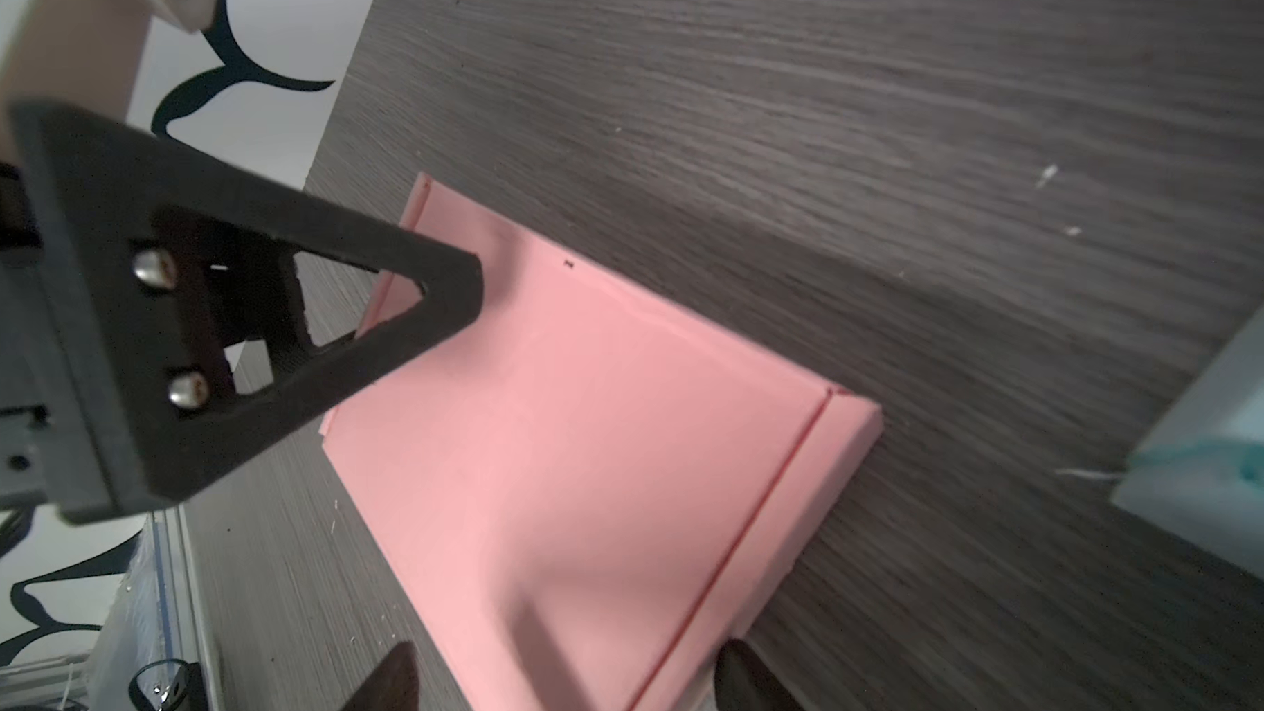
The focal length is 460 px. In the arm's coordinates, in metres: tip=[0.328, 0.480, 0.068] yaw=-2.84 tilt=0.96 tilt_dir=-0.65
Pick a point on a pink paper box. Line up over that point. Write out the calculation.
Pink paper box: at (597, 470)
Where the gripper would land: (581, 657)
Error right in the picture ≈ 0.006 m
Error up in the picture ≈ 0.036 m
Picture right, in the arm's axes = (cos(yaw), sin(yaw)) = (cos(-2.84), sin(-2.84)) = (-0.955, -0.297)
Picture up, in the arm's axes = (-sin(yaw), cos(yaw)) = (0.297, -0.955)
Move = error right × picture right + error up × picture up = 0.006 × (-0.955, -0.297) + 0.036 × (0.297, -0.955) = (0.005, -0.036) m
Goal = tip + move = (0.328, 0.480) + (0.005, -0.036) = (0.333, 0.444) m
Distance to move = √(0.005² + (-0.036)²) = 0.036 m
Lined up to begin with (within 0.02 m)? 0.036 ≥ 0.02, so no
